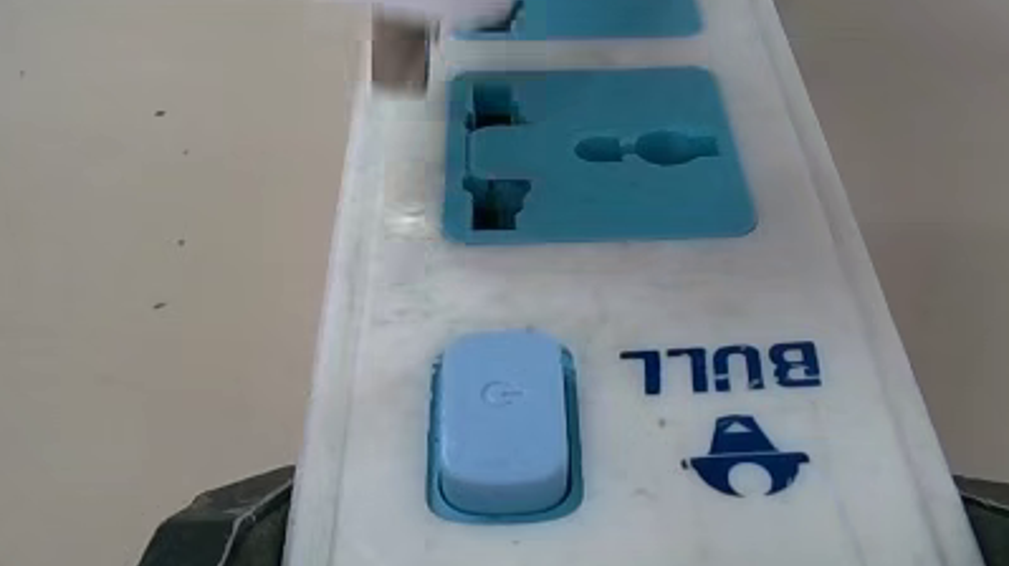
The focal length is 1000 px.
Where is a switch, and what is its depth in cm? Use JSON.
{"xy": [499, 420], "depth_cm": 7.9}
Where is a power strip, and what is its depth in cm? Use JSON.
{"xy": [608, 342], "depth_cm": 8.8}
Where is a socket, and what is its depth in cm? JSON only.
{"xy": [603, 155], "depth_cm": 10.9}
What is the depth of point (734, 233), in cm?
9.6
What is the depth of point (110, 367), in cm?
13.6
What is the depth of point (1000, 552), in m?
0.076
